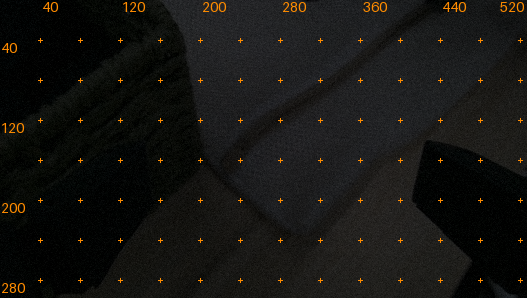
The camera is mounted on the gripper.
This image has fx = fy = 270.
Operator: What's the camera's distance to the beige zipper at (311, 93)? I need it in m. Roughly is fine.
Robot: 0.22
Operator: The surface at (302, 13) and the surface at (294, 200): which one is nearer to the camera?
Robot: surface at (294, 200)
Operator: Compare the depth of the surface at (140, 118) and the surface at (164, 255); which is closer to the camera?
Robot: surface at (140, 118)
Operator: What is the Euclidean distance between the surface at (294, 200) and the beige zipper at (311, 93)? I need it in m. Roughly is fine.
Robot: 0.09
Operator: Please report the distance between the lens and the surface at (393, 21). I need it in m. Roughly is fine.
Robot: 0.25
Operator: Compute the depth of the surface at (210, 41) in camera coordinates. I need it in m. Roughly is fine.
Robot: 0.23
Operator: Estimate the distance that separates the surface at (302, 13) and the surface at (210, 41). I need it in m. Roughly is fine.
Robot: 0.09
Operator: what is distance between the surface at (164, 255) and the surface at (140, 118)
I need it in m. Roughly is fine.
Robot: 0.10
